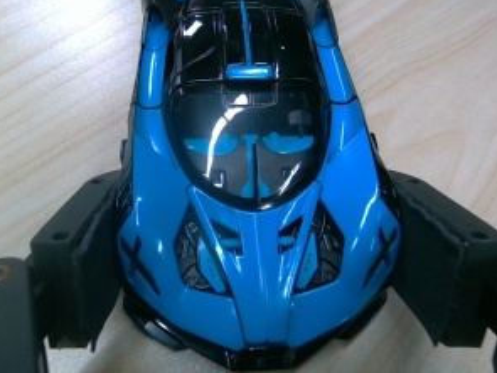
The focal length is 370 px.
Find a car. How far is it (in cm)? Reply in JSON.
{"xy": [258, 230], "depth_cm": 7.3}
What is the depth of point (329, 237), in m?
0.07
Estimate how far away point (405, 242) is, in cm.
7.8
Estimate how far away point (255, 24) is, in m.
0.09
